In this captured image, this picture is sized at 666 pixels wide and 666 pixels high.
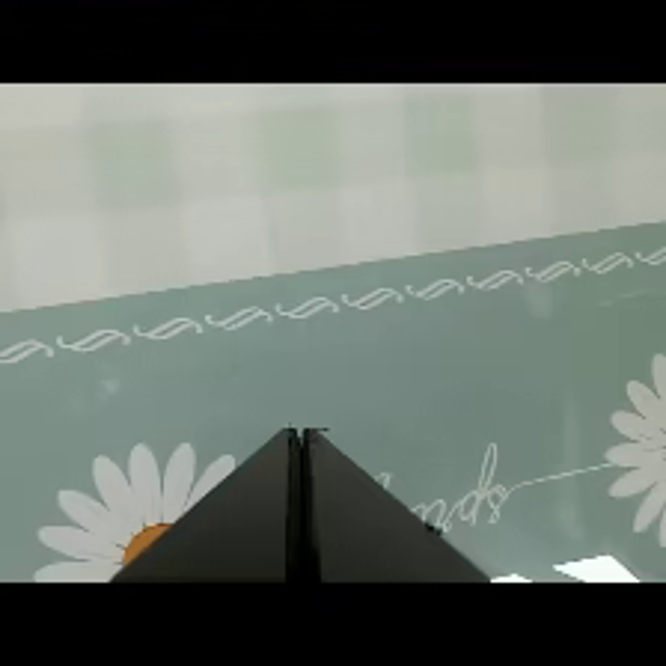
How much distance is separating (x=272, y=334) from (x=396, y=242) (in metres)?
0.080

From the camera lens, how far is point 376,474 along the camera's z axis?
37.5cm

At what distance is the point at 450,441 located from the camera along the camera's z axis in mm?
385

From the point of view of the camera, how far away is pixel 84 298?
1.083 feet

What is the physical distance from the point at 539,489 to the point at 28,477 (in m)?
0.270

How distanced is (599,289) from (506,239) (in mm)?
65

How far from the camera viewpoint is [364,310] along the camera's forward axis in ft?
1.201

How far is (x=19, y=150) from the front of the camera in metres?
0.316

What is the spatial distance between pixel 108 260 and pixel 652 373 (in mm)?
309

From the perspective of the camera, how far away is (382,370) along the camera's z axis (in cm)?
37.1

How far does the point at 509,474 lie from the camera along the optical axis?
39.6 cm

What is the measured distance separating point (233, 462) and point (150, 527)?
5.1 centimetres

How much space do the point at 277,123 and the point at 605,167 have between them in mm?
185

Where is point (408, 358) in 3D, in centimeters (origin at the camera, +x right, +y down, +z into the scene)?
(5.2, 0.7, 37.4)

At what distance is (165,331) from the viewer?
341mm

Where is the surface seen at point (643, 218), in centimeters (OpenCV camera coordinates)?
(18.9, -7.2, 40.4)

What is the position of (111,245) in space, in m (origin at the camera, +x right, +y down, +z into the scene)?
(-0.092, -0.046, 0.331)

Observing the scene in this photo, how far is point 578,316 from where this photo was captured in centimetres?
39.8
